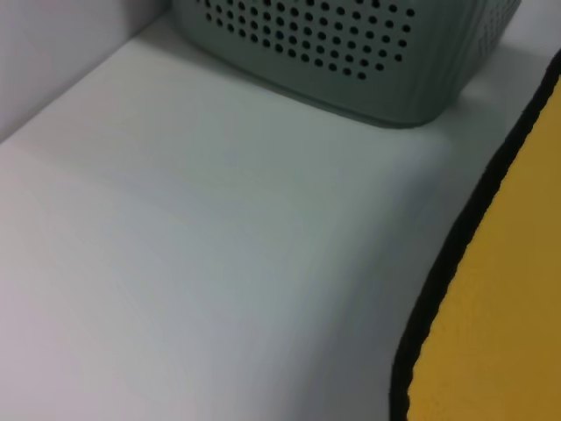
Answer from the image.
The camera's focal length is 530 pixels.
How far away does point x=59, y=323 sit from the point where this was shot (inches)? 10.2 inches.
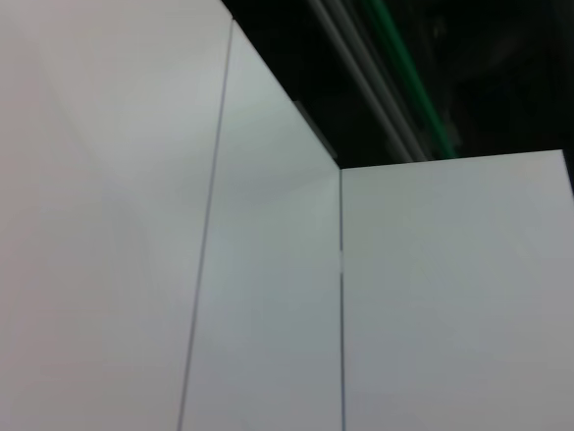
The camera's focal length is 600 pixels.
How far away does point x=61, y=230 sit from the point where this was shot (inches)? 19.1 inches.
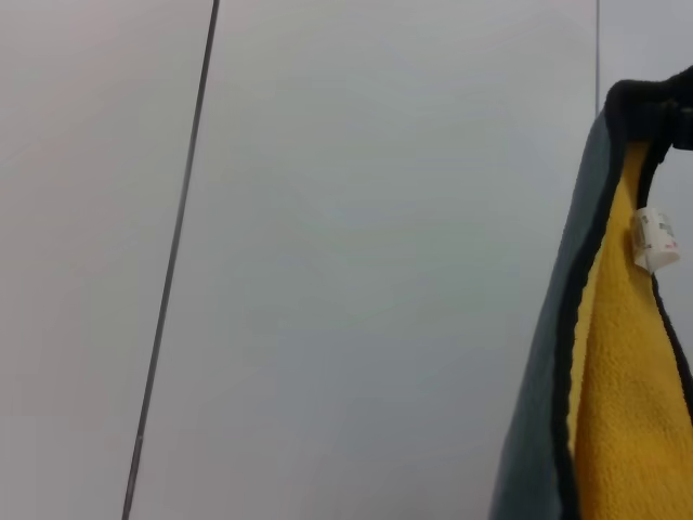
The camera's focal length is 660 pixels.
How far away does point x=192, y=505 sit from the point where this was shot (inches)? 18.3 inches.
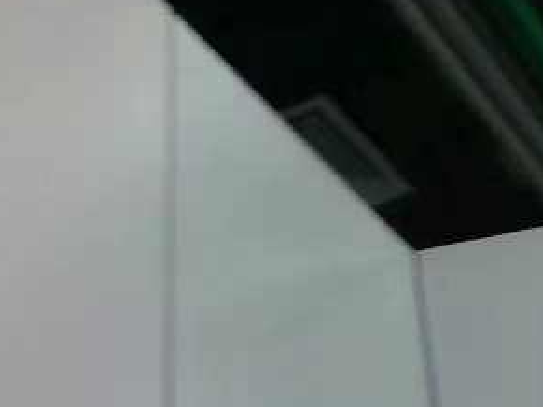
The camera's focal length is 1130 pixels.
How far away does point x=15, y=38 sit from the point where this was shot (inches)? 27.2 inches.
